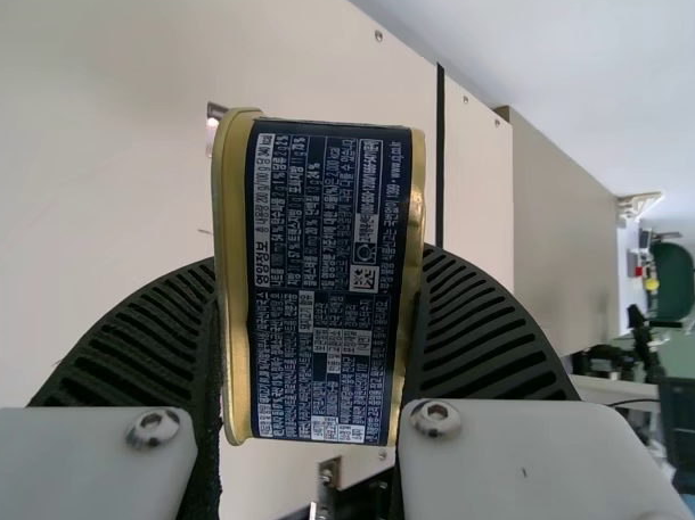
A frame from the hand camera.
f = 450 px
Of the two, pixel (x=599, y=55) and pixel (x=150, y=15), the one nearest the camera is pixel (x=150, y=15).
Seen from the camera, pixel (x=310, y=354) lies at a depth of 11 cm.
The actual distance between pixel (x=310, y=354) and pixel (x=599, y=55) is close to 85 cm.
